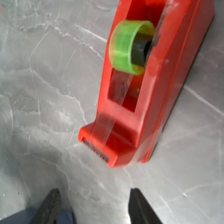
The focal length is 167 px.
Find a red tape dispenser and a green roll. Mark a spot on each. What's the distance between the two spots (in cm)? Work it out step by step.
Red tape dispenser: at (166, 86), depth: about 13.3 cm
Green roll: at (128, 46), depth: about 11.8 cm
Gap across the image: about 4.1 cm
Depth gap = 13.3 - 11.8 = 1.5 cm
Distance = sqrt(gap across the image^2 + depth gap^2) = sqrt(4.1^2 + 1.5^2) = 4.4 cm
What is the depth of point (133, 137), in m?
0.145
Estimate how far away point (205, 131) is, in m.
0.153
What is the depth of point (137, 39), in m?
0.119
